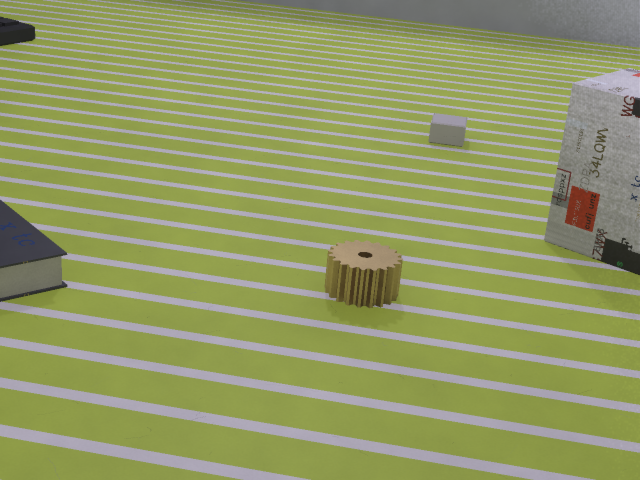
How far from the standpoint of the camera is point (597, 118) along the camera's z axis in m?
0.523

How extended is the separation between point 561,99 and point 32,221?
50.5 centimetres

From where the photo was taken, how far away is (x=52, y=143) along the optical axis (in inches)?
25.43

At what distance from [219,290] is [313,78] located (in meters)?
0.426

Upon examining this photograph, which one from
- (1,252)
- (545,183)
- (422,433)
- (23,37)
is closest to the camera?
(422,433)

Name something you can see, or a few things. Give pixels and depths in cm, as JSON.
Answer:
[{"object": "gear", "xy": [363, 273], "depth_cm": 46.0}]

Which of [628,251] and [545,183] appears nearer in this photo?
[628,251]

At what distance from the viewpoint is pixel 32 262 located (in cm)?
44.7

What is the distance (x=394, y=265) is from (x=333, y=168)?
0.621ft

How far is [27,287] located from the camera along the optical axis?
44.9 cm

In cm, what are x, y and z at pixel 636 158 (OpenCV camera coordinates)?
(15.9, -4.1, 51.4)

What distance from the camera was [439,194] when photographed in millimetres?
619

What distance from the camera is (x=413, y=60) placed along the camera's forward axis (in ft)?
3.160

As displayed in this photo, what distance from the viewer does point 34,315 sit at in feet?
1.421

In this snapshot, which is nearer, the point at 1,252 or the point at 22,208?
the point at 1,252

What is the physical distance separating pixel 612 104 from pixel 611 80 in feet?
0.092

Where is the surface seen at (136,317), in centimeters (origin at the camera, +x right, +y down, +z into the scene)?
(-7.9, 3.3, 43.9)

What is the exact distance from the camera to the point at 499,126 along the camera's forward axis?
2.538 feet
